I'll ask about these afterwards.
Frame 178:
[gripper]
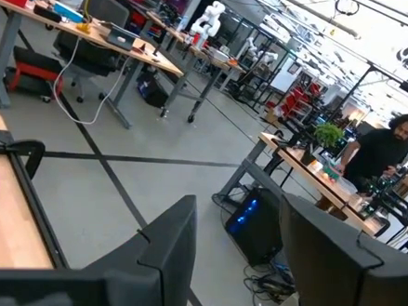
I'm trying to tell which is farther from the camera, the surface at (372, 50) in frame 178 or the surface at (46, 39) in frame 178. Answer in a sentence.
Between the surface at (372, 50) in frame 178 and the surface at (46, 39) in frame 178, the object deeper in the scene is the surface at (372, 50) in frame 178.

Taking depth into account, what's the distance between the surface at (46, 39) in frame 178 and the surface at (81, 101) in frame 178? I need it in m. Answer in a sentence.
In the real scene, the surface at (46, 39) in frame 178 and the surface at (81, 101) in frame 178 are separated by 1.4 m, point to point.

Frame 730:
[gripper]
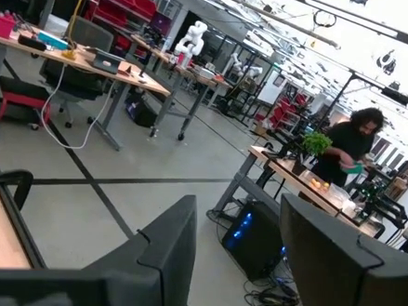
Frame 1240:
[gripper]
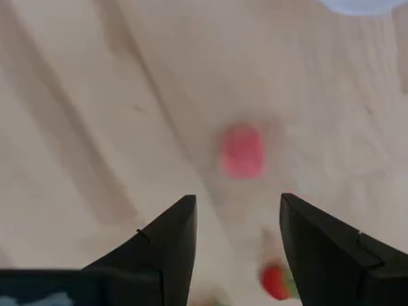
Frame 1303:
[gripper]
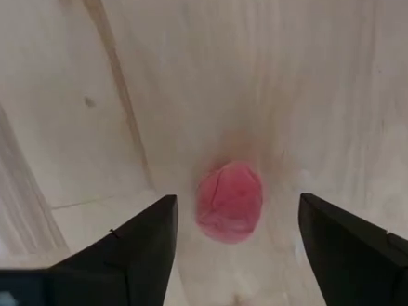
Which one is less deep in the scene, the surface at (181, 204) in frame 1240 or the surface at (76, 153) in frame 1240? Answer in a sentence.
In the comparison between the surface at (181, 204) in frame 1240 and the surface at (76, 153) in frame 1240, the closer to the camera is the surface at (181, 204) in frame 1240.

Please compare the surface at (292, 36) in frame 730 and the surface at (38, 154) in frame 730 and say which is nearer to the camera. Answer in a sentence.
Comparing how far the surface at (292, 36) in frame 730 and the surface at (38, 154) in frame 730 are from the camera, the nearer is the surface at (38, 154) in frame 730.

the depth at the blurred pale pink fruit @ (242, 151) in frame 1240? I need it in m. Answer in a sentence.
The distance between the camera and the blurred pale pink fruit @ (242, 151) in frame 1240 comes out to 0.2 m.

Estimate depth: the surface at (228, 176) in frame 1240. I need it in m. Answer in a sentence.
The camera sees the surface at (228, 176) in frame 1240 at a depth of 0.2 m.

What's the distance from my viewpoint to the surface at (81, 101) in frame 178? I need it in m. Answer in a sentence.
The depth at the surface at (81, 101) in frame 178 is 3.1 m.

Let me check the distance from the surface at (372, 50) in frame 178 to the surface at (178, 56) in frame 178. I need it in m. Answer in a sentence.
distance from the surface at (372, 50) in frame 178 to the surface at (178, 56) in frame 178 is roughly 3.0 m

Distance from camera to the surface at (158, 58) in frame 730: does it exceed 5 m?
nope

